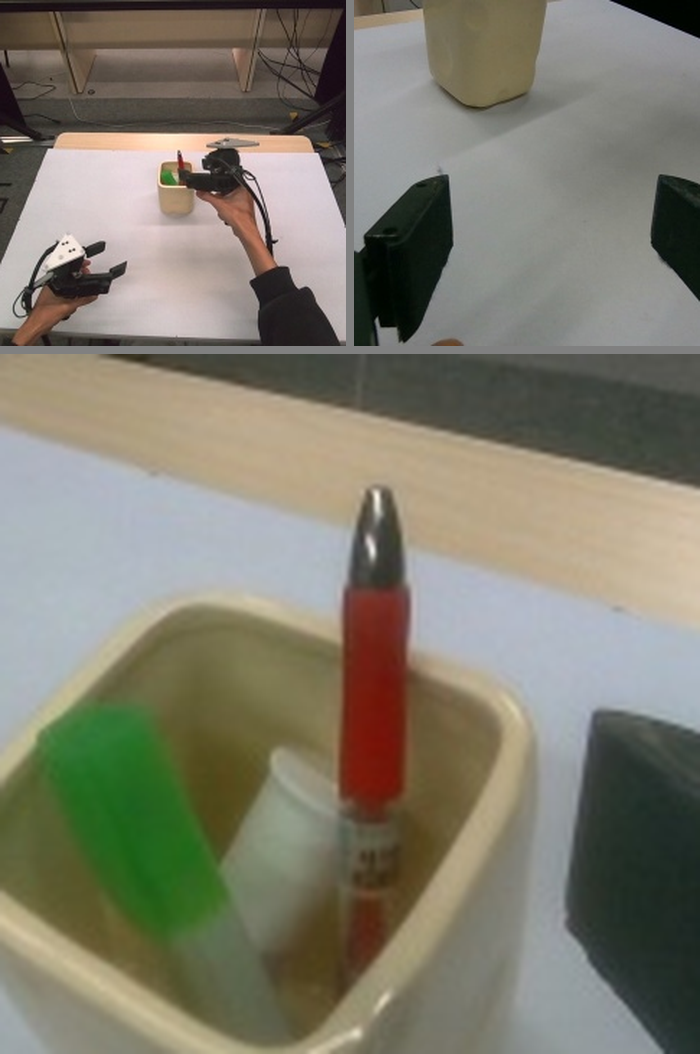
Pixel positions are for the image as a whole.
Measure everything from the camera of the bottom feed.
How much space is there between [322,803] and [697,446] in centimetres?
148.1

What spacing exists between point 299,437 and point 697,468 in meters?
1.172

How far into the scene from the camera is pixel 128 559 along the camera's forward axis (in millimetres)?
382

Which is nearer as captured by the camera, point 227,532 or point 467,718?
point 467,718

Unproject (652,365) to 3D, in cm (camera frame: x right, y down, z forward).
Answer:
(47.6, -54.6, 167.5)

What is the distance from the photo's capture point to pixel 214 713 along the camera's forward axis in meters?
0.212

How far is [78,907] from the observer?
0.652ft

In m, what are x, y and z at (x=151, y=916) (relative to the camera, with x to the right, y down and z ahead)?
(-0.035, 0.037, 0.167)

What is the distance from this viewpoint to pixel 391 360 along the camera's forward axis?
5.773 feet

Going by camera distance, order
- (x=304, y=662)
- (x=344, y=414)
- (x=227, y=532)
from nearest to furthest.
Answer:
(x=304, y=662) < (x=227, y=532) < (x=344, y=414)

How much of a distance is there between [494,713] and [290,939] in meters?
0.065

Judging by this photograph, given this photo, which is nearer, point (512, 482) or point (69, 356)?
point (512, 482)

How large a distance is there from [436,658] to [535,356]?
1675mm

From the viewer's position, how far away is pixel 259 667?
200 millimetres

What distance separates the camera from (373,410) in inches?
65.74

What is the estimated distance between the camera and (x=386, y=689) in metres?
0.167

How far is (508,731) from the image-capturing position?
16.8cm

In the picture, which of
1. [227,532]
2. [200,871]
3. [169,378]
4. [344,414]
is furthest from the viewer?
[169,378]

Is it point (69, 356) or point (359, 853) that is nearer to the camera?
point (359, 853)

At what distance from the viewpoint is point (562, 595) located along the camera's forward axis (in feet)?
1.153

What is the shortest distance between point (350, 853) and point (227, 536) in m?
0.228

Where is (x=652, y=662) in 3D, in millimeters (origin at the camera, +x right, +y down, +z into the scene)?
(93, -13, 329)

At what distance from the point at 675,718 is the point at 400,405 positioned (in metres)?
1.445
